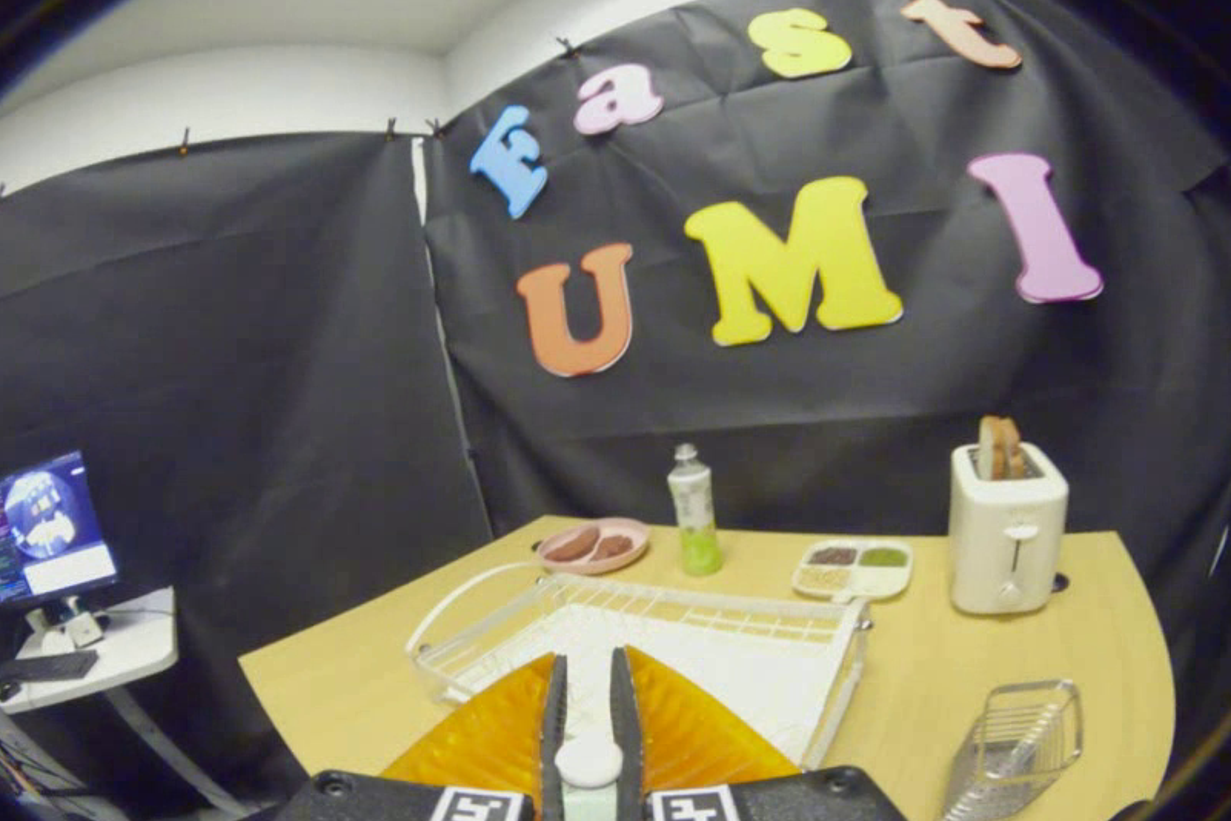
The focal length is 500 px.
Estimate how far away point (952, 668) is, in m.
0.353
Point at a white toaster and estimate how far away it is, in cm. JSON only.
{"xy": [1007, 526], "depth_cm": 36.5}
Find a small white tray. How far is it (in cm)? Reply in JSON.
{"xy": [853, 568], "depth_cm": 61.3}
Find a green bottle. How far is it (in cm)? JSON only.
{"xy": [693, 511], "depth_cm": 68.9}
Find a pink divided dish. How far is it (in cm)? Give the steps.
Position in the image: (593, 546)
Edges: (538, 554), (648, 541)
Size in the image = √((648 − 538)² + (554 − 541)²) = 111 px
True size ≈ 19.6 cm
Distance = focal length × true size / size in the image = 500 × 19.6 / 111 = 88.3 cm
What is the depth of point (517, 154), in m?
0.974
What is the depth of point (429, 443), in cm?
118.1
